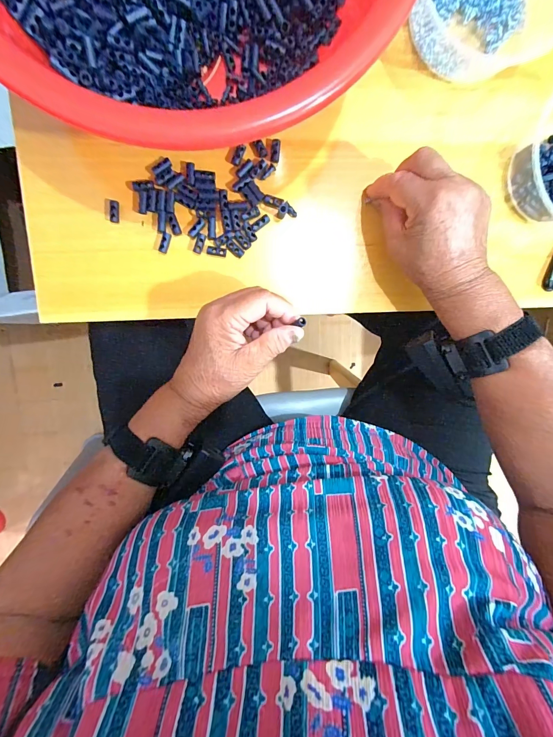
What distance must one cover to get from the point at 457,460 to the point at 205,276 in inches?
14.39

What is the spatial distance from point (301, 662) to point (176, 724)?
0.059 meters

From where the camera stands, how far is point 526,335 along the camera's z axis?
0.261 metres

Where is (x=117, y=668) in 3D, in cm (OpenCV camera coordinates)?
(-8.0, 15.0, 16.3)

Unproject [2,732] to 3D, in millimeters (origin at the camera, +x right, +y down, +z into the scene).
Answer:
(-137, 183, 164)

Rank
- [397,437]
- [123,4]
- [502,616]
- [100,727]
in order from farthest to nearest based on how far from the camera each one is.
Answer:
[397,437] → [123,4] → [502,616] → [100,727]

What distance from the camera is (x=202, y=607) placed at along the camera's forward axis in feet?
0.612

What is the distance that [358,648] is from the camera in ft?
0.520

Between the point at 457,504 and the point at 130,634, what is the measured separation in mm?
213

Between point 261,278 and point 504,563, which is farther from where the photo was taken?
point 261,278

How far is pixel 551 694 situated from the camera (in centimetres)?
12.7

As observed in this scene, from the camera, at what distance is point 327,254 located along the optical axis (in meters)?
0.339

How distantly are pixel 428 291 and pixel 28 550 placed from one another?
379mm

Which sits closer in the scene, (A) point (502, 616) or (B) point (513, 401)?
(A) point (502, 616)

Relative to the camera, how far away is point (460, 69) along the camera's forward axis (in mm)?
304

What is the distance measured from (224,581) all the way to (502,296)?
0.300 m

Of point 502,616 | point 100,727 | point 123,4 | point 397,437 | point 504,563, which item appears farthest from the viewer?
point 397,437

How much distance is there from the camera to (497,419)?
0.904ft

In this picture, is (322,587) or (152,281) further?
(152,281)

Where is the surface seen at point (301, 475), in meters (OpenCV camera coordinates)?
(0.021, 0.088, 0.268)

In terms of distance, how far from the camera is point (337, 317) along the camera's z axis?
83.4 centimetres

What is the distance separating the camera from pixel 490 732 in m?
0.126
